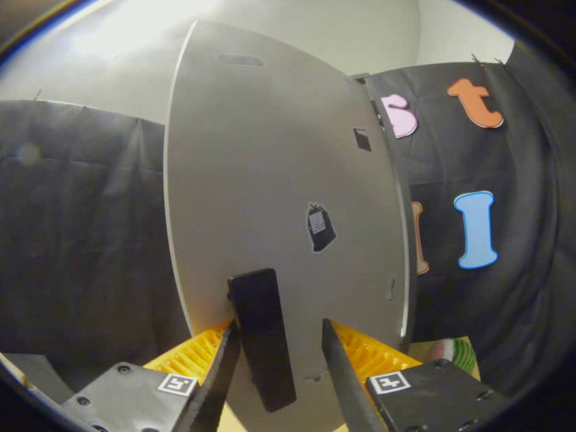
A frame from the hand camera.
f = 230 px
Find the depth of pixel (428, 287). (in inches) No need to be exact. Somewhere near 26 inches.
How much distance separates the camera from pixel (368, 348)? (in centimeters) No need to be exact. It's 10 centimeters away.
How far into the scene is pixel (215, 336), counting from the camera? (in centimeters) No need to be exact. About 11 centimeters from the camera.
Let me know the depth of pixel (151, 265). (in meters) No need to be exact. Pixel (151, 265) sits about 0.83 meters away.
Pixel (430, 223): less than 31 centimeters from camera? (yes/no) No.
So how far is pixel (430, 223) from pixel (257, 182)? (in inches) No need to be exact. ~27 inches
